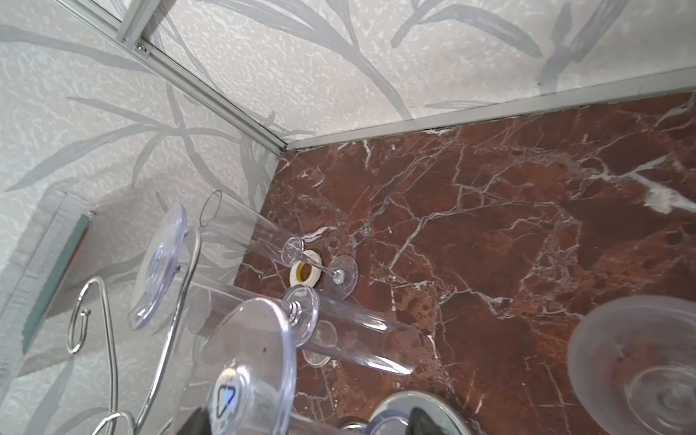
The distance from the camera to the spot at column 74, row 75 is 57 cm.
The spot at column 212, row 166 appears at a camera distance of 76 cm.
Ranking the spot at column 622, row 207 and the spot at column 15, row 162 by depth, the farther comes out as the spot at column 15, row 162.
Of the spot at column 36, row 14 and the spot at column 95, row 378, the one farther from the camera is the spot at column 95, row 378.
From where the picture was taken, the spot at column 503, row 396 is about 34 cm away.
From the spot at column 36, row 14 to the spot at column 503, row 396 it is 88 cm.
